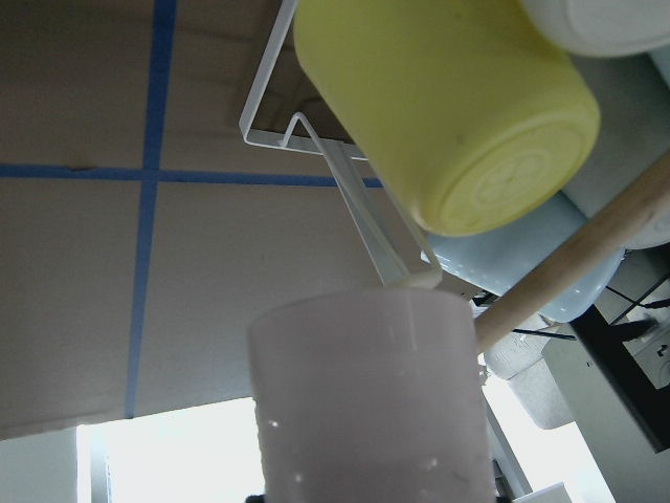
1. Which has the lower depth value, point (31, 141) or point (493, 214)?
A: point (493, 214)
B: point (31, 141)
A
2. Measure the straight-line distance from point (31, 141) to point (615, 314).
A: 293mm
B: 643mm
B
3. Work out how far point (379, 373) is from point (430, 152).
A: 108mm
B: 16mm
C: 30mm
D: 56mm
D
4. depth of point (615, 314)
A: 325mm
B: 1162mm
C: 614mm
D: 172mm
C
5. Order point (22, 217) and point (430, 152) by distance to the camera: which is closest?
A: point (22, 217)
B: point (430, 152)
B
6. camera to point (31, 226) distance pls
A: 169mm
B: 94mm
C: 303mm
C
